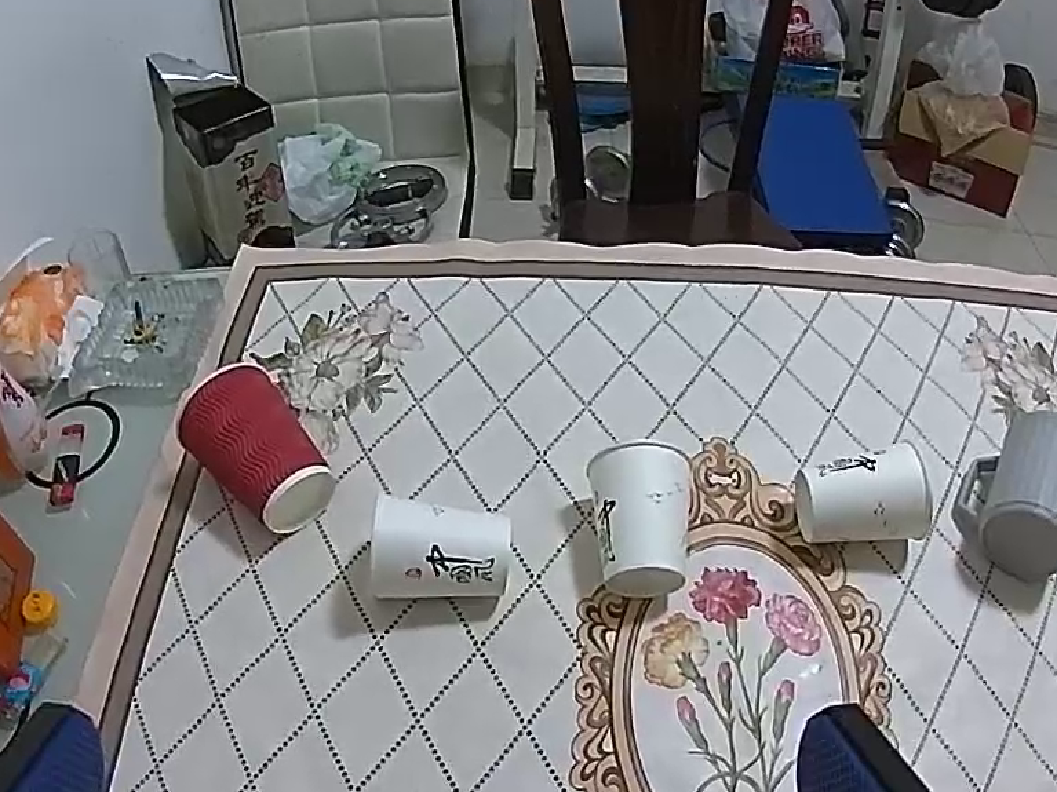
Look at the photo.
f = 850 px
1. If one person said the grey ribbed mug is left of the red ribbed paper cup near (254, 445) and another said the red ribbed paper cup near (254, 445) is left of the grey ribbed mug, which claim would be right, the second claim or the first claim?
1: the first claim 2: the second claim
2
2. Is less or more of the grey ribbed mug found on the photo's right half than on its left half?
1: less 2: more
2
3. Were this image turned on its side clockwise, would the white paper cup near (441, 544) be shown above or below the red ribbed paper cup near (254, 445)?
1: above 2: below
2
